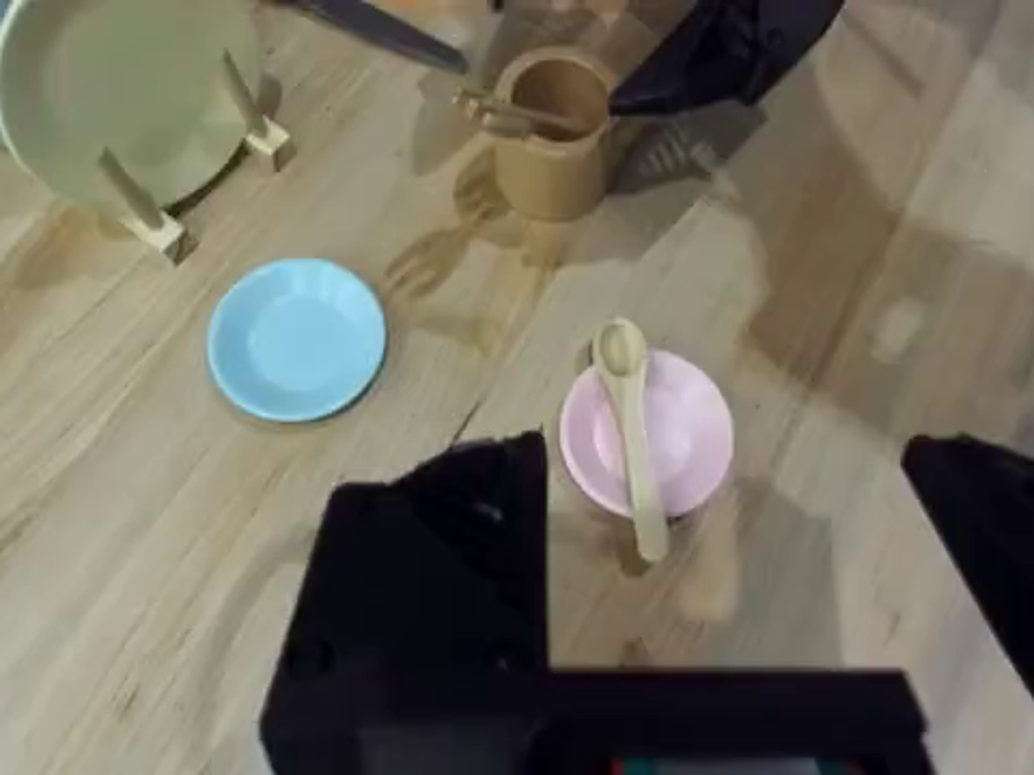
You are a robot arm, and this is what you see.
> Find the true width of the light blue plate seen at (300, 341). Reply in plain English.
My estimate is 8.0 centimetres.
> depth of the spoon seen at (627, 431)
Reply in plain English.
Approximately 35.2 centimetres.
